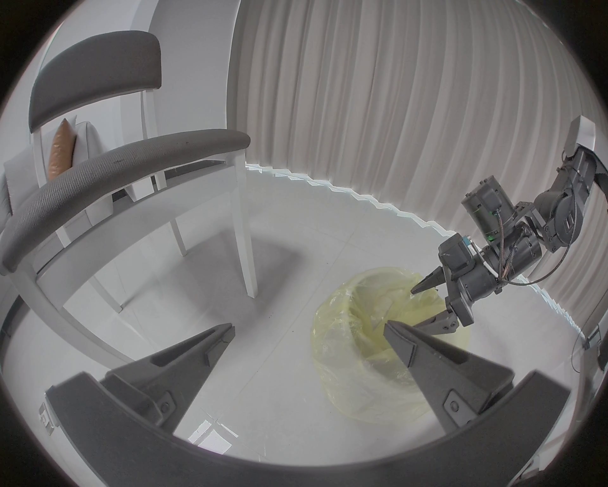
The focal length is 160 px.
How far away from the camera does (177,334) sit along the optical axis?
1.156 feet

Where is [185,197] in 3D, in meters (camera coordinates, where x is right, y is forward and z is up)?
(-0.157, 0.183, 0.062)

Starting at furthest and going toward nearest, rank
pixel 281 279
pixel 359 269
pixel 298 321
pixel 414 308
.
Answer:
pixel 359 269 > pixel 281 279 > pixel 298 321 > pixel 414 308

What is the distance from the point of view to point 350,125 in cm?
105.4

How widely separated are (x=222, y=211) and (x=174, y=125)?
1.205 m

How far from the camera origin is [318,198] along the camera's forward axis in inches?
46.35

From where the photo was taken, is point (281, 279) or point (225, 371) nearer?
point (225, 371)

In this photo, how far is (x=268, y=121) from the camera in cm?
133.7

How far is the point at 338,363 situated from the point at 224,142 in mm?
339

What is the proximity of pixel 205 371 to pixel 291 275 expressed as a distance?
20.73 inches

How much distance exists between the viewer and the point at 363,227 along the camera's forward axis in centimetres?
93.0

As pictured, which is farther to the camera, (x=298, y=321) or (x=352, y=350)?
(x=298, y=321)

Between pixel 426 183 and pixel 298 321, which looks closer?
pixel 298 321

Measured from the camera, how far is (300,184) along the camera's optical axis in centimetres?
139.7

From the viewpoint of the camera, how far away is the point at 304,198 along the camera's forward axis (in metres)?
1.145

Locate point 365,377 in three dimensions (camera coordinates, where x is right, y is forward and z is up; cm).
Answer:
(7.7, 16.4, -16.7)

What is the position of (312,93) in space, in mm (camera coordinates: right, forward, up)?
(65, 1068, 1258)

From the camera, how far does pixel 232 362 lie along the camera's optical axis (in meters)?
0.334

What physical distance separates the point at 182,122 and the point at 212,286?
1696 mm

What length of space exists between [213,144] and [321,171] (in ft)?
4.446

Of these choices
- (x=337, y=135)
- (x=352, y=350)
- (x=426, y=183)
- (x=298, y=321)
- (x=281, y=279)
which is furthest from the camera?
(x=337, y=135)

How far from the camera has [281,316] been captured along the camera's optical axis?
1.502 ft

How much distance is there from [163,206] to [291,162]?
1.514 metres
